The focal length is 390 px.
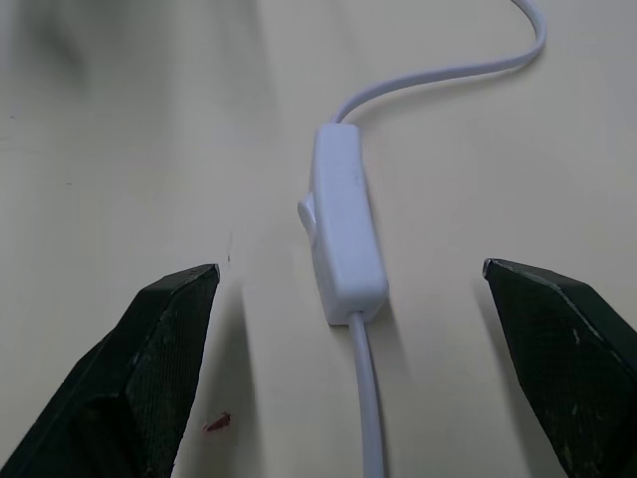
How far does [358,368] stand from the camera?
0.346 ft

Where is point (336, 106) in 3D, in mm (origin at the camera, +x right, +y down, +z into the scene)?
(9, -53, 157)

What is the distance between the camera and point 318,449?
0.324ft

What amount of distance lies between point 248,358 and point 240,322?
0.43 inches

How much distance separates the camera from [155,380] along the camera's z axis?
65 millimetres

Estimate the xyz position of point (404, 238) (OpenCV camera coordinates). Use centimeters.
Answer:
(3.0, 0.0, 12.9)

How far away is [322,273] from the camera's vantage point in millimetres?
107

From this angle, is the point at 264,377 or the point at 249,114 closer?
the point at 264,377

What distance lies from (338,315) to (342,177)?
0.04 m

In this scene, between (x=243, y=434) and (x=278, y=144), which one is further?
(x=278, y=144)

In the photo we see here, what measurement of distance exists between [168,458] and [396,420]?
0.190ft

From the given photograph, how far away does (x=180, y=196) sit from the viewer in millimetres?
135

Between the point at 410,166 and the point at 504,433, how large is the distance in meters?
0.09

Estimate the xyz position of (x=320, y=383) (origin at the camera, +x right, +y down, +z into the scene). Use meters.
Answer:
(0.002, 0.039, 0.107)

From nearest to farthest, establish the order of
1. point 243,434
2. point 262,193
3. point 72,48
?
point 243,434, point 262,193, point 72,48

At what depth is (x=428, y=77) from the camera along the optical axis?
0.16 m

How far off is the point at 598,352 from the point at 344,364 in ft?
0.20

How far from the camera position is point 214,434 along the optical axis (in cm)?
10.0

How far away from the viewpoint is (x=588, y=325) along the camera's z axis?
6.5 centimetres

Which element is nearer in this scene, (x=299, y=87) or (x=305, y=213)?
(x=305, y=213)

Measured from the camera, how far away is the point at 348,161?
0.382 feet

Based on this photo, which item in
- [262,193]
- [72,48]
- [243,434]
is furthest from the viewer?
[72,48]

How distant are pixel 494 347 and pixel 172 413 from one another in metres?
0.09
